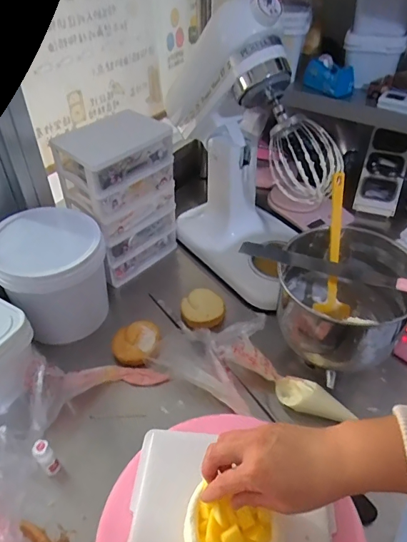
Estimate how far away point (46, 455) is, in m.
0.603
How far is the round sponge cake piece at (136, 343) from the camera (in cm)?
79.3
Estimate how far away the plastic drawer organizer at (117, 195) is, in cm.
91.1
